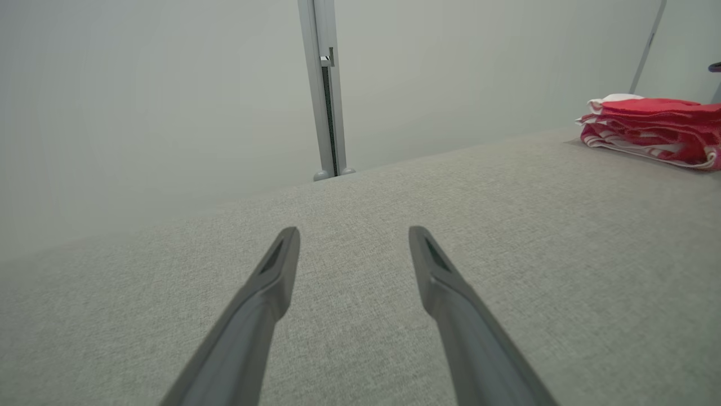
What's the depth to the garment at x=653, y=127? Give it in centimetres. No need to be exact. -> 32 cm
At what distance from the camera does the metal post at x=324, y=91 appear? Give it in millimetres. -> 611 mm
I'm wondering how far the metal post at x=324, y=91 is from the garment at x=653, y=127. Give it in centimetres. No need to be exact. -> 55 cm
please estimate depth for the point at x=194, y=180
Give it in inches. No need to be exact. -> 24 in
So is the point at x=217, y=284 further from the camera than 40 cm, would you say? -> nope
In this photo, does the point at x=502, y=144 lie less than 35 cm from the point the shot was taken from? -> nope
